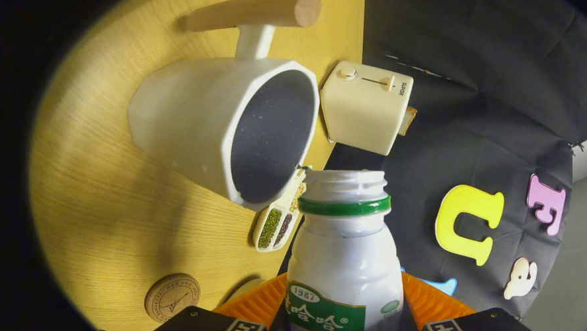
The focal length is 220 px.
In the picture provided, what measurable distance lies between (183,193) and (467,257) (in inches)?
35.19

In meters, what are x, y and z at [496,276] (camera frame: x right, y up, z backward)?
(0.791, -0.513, -0.466)

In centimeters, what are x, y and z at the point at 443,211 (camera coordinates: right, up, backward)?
(53.6, -18.7, -63.2)

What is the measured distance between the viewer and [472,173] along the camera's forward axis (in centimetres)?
65.4

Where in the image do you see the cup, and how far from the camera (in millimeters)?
(230, 125), 85 millimeters

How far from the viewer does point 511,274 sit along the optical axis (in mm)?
441

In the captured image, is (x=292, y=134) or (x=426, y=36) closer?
(x=292, y=134)

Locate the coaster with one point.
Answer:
[172, 298]

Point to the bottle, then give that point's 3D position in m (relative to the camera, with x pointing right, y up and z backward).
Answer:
(344, 284), at (0.018, -0.055, -0.073)

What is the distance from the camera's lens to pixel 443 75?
825mm

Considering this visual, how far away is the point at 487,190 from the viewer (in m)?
0.61

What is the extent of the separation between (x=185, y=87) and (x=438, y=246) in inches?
32.87

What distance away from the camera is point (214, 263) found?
285mm

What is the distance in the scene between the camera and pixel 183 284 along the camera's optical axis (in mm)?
213

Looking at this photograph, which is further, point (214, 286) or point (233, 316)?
point (214, 286)

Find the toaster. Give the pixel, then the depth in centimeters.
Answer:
(364, 106), 40.2 centimeters

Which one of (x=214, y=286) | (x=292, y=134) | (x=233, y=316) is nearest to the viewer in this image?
(x=233, y=316)

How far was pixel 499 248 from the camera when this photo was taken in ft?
1.68

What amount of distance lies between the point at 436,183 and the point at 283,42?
0.74 m

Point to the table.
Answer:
(103, 205)

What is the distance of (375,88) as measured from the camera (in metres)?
0.40

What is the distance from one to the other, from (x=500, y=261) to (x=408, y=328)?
94.4 cm
